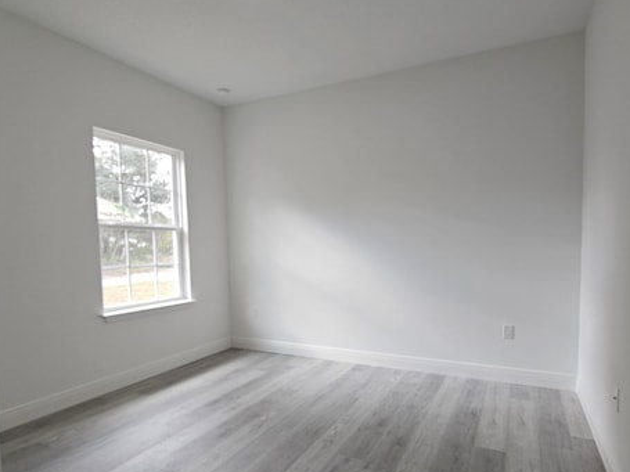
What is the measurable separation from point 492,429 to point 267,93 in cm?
373

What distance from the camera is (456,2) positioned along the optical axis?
2.45 metres

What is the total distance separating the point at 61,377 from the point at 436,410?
2.84m

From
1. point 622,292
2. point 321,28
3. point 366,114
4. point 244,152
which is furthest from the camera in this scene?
point 244,152

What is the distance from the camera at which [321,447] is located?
6.78ft

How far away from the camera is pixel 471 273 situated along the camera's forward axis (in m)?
3.05

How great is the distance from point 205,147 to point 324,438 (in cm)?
329

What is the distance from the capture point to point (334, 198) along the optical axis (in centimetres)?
377

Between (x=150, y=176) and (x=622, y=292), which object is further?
(x=150, y=176)

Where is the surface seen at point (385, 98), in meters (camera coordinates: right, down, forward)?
(0.69, -1.28, 3.52)

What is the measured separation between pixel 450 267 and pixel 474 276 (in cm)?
21

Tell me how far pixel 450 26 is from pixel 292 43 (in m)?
1.21

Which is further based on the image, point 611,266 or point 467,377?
point 467,377

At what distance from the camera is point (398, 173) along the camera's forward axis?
135 inches

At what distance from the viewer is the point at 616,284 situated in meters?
1.68

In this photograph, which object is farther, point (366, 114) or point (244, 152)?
point (244, 152)

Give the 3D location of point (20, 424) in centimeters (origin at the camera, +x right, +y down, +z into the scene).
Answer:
(-201, 131, 257)

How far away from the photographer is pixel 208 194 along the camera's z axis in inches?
167

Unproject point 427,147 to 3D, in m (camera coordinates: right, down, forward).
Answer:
(1.04, -0.80, 3.30)

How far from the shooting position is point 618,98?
1757mm

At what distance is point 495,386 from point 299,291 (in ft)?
7.03

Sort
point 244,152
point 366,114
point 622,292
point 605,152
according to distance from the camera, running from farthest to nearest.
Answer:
1. point 244,152
2. point 366,114
3. point 605,152
4. point 622,292

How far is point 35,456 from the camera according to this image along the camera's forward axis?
7.12 ft
